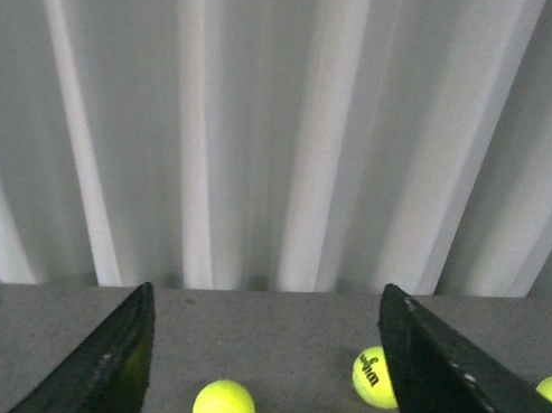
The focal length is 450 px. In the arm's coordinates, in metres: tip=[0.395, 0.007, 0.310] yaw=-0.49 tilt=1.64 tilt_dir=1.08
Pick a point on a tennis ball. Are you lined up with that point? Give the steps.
Tennis ball: at (224, 407)
Going straight down, the gripper lands: below the image
Gap right in the image ≈ -0.004 m
Gap up in the image ≈ 0.237 m
Image right, in the arm's axes = (cos(yaw), sin(yaw)) = (cos(-0.49), sin(-0.49)) = (0.882, -0.471)
Image up, in the arm's axes = (-sin(yaw), cos(yaw)) = (0.471, 0.882)
Move = gap right * image right + gap up * image up = -0.004 * (0.882, -0.471) + 0.237 * (0.471, 0.882) = (0.108, 0.211) m
New position = tip + move = (0.395, 0.007) + (0.108, 0.211) = (0.503, 0.218) m
Length of the move = sqrt(0.108^2 + 0.211^2) = 0.237 m
Lined up (within 0.02 m)? 0.237 >= 0.02, so no
